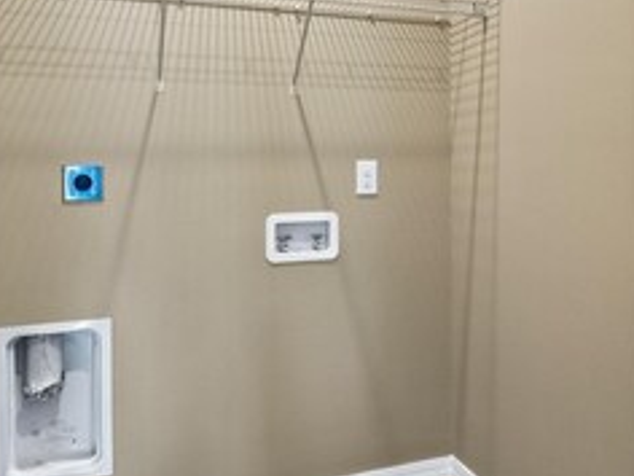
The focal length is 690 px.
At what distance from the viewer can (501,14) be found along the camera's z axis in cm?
211

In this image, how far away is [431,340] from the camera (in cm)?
259

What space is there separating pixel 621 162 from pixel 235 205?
1.27m

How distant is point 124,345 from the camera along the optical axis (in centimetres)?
233

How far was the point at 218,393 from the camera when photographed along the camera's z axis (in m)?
2.43

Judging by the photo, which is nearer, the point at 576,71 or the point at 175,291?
the point at 576,71

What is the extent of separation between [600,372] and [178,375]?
132cm

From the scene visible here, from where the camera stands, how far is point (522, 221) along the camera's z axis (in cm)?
207

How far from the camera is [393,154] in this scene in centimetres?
247

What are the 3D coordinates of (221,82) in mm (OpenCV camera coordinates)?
(-293, -525, 2295)

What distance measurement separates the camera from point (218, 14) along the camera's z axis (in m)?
2.26

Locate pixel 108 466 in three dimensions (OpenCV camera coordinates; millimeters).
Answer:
(-598, 672, 2359)

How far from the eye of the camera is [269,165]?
237 cm

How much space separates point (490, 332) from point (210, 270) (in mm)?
950

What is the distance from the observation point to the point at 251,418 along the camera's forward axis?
2.47 metres

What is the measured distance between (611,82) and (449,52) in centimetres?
92

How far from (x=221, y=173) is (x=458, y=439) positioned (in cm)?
130

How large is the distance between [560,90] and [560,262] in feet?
1.61

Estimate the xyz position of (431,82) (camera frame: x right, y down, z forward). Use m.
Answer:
(0.44, -0.59, 2.46)
